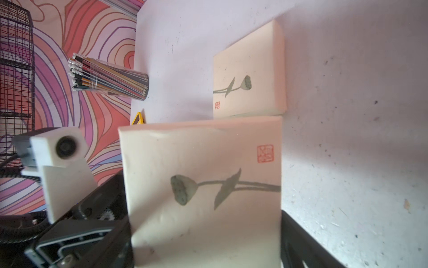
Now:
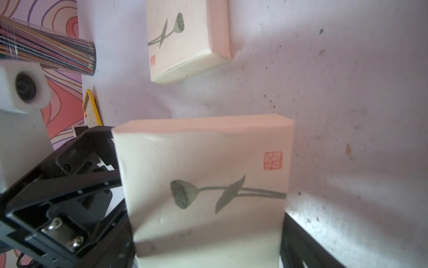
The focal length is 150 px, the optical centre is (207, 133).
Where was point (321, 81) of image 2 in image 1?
[377, 141]
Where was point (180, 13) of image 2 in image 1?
[248, 76]
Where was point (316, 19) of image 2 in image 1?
[371, 92]
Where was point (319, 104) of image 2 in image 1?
[375, 160]
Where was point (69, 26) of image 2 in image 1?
[126, 58]
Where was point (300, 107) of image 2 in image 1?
[355, 160]
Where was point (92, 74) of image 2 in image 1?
[143, 100]
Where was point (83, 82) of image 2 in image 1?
[132, 104]
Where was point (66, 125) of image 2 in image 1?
[114, 139]
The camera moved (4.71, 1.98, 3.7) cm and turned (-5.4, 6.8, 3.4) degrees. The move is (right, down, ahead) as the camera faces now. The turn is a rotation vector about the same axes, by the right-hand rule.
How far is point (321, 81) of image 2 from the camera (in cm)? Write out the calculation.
In image 1: (377, 141)
Lens distortion: small
With the camera's turn undone = (377, 141) rotated by (5.4, -6.8, -3.4) degrees = (341, 118)
Disparity in y = 118 − 81 = 37 px
Pixels from centre = 118 − 133 = -15 px
Depth = (focal length × move down − pixels from centre × move ahead) ÷ disparity = (150 × 1.98 − (-15) × 3.7) ÷ 37 = (297 − (-55.5)) ÷ 37 = 352.5 ÷ 37 = 9.5 cm
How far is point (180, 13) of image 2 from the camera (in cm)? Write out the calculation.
In image 1: (248, 76)
Lens distortion: small, but non-square pixels can throw off triangulation
Estimated depth ≈ 14.0 cm
